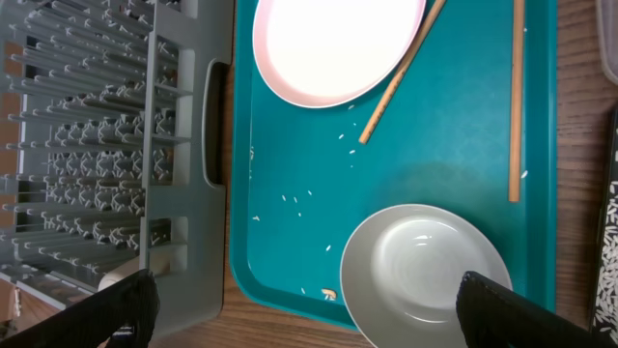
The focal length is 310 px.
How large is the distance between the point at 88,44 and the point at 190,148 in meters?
0.272

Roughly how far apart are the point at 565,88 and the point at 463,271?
0.507 ft

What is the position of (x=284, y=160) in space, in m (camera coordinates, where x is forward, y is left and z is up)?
(0.347, 0.024, 0.013)

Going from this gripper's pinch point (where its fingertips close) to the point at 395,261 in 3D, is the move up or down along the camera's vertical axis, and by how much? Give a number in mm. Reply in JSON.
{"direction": "down", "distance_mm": 44}

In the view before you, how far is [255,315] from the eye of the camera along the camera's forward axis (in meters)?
0.365

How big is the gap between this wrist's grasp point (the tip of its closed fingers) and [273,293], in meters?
0.270

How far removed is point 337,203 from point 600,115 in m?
0.209

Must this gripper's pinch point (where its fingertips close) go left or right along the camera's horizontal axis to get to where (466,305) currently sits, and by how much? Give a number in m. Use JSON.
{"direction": "right", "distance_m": 0.046}

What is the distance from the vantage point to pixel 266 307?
0.357 metres

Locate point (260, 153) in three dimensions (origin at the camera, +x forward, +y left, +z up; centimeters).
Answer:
(36.6, 5.4, 2.2)

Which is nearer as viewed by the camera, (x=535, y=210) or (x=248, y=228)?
(x=535, y=210)

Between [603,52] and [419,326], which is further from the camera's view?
[419,326]

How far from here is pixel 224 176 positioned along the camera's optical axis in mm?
397

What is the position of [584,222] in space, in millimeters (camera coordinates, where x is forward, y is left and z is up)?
(217, -195, -35)

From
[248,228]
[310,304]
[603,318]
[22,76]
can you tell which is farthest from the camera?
[22,76]

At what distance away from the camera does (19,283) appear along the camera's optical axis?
1.560ft

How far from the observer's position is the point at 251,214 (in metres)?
0.368

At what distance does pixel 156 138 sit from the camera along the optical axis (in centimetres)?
32.1

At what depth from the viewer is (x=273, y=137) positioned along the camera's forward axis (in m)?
0.356

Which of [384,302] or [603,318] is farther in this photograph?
[384,302]

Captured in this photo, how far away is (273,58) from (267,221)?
18.4 cm

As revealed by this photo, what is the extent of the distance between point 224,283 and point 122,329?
0.334m

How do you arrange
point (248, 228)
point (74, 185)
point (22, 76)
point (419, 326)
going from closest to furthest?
point (419, 326), point (248, 228), point (74, 185), point (22, 76)

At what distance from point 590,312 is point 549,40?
0.623 ft

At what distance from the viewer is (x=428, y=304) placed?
0.263 metres

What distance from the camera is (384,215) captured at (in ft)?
0.805

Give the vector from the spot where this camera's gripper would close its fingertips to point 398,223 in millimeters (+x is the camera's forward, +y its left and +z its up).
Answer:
(173, -79, -9)
